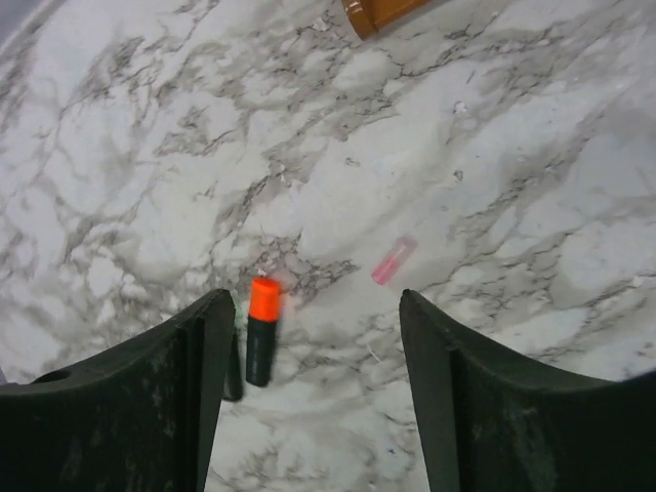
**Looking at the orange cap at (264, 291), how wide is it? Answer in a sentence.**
Edge to edge, the orange cap at (264, 291) spans 1.0 in.

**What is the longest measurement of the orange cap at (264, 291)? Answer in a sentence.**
The true length of the orange cap at (264, 291), not its pixel size, is 1.5 in.

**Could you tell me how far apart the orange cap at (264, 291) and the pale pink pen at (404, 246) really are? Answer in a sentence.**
Measured in 3D, the distance from the orange cap at (264, 291) to the pale pink pen at (404, 246) is 4.9 in.

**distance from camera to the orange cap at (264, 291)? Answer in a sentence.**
The estimated depth of the orange cap at (264, 291) from the camera is 13.6 in.

